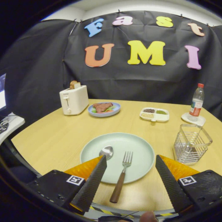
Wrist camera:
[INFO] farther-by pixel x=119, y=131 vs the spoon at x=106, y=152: 130mm.
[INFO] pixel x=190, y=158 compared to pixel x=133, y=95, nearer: Pixel x=190, y=158.
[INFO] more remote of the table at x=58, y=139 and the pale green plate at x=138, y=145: The table.
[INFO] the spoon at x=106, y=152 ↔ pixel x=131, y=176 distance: 108mm.
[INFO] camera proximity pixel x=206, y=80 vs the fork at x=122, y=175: The fork at x=122, y=175.
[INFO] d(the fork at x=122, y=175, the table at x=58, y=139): 311mm.
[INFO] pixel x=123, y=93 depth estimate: 901mm.
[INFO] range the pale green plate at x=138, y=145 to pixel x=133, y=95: 677mm.
